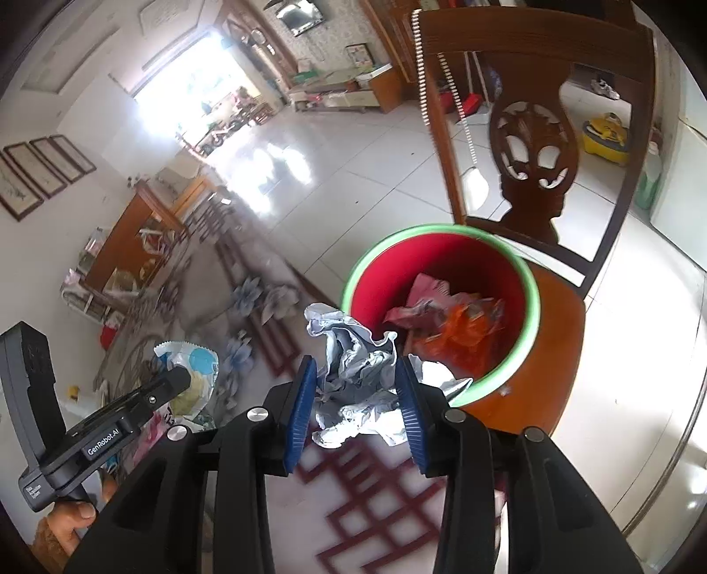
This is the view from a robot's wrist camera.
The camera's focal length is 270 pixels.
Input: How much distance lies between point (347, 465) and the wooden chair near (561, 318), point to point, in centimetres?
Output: 50.8
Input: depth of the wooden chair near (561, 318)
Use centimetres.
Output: 43.9
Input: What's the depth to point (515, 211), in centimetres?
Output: 45.0
